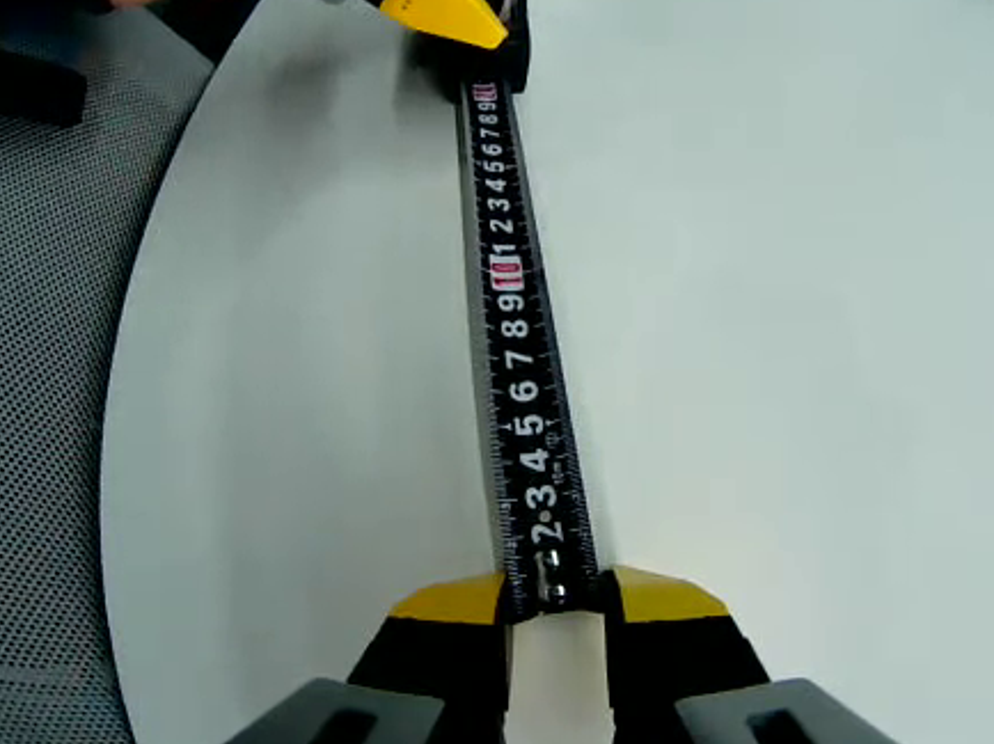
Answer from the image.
[request] the tape measure how wide
Use millimetres.
[reply] 23
